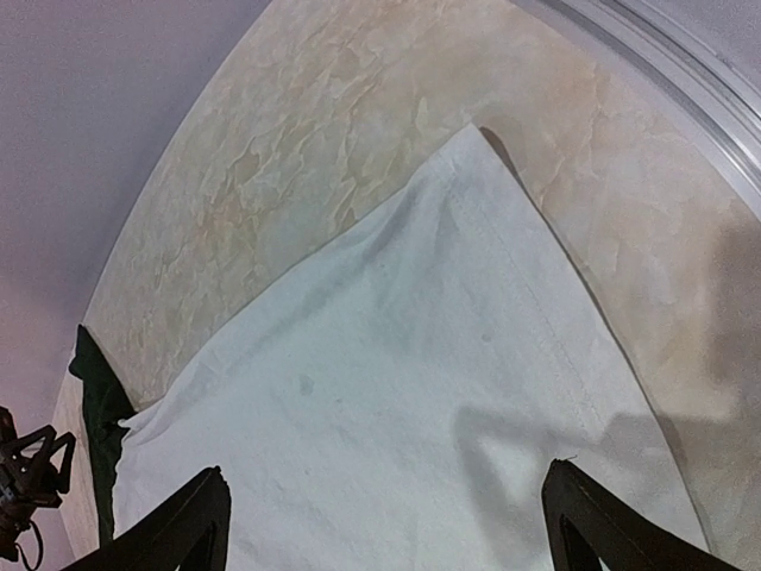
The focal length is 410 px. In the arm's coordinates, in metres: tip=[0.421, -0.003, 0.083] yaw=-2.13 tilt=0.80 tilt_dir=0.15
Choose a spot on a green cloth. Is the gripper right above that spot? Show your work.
Green cloth: at (107, 405)
Where the gripper would land: (487, 434)
Error right in the picture ≈ -0.374 m
Error up in the picture ≈ -0.029 m, ignoring height (the point only appears above the landing spot because of the viewpoint)
Picture right, in the arm's axes = (cos(yaw), sin(yaw)) = (cos(-2.13), sin(-2.13)) = (-0.531, -0.848)
Picture up, in the arm's axes = (-sin(yaw), cos(yaw)) = (0.848, -0.531)
Move = error right * picture right + error up * picture up = -0.374 * (-0.531, -0.848) + (-0.029) * (0.848, -0.531) = (0.174, 0.333) m
Goal = tip + move = (0.421, -0.003) + (0.174, 0.333) = (0.595, 0.330) m
Distance to move = sqrt(0.174^2 + 0.333^2) = 0.376 m
Lined up (within 0.02 m)? 0.376 >= 0.02, so no
